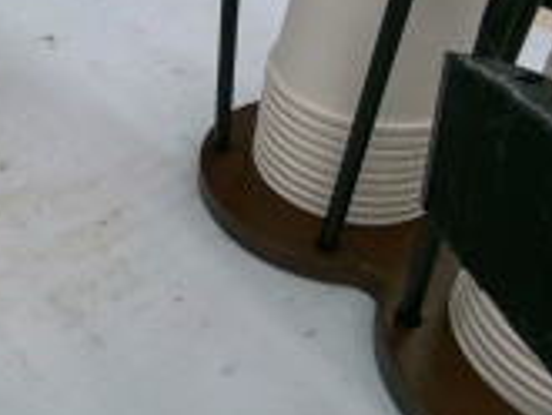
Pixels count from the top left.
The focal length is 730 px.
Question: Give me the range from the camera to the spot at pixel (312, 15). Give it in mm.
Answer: 243

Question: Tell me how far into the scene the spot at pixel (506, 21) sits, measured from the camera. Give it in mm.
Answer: 182

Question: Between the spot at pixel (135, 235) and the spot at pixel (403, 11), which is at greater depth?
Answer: spot at pixel (135, 235)

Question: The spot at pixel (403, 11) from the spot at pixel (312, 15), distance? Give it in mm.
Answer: 43

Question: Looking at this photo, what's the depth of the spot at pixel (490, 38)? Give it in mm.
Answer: 184

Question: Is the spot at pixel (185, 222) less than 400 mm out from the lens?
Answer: yes

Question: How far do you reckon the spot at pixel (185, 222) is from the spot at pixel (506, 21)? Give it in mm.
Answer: 142

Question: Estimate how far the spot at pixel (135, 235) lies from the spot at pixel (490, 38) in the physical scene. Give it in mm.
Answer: 144

